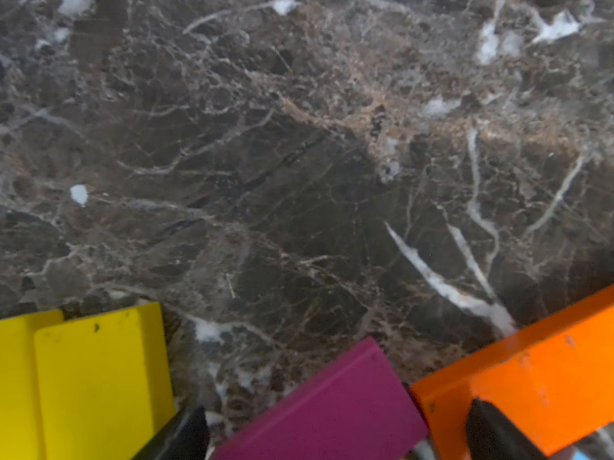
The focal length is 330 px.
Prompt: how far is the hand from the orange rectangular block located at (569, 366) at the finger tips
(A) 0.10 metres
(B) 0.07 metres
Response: (B)

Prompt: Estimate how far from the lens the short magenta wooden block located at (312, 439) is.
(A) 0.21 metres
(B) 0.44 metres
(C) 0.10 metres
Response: (C)

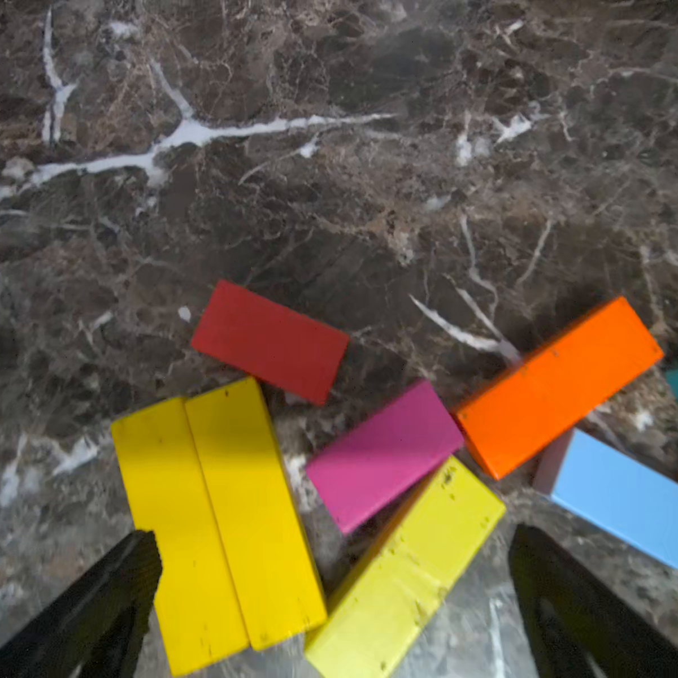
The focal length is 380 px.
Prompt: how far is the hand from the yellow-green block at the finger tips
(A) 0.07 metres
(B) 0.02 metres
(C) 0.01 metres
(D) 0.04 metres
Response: (A)

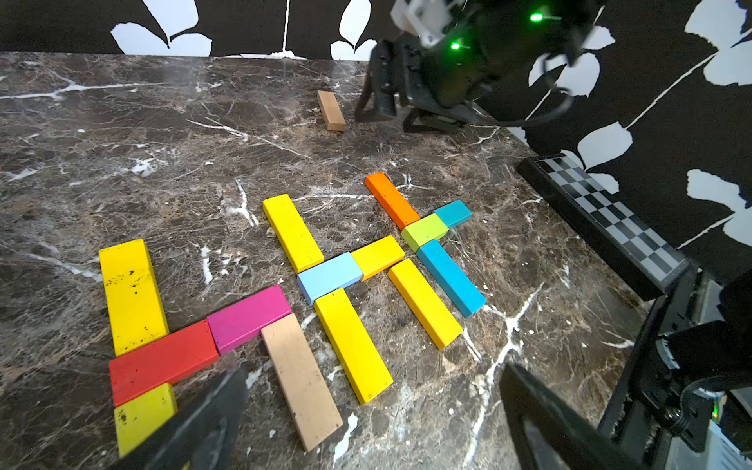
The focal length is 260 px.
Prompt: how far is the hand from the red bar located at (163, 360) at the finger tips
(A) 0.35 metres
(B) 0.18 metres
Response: (B)

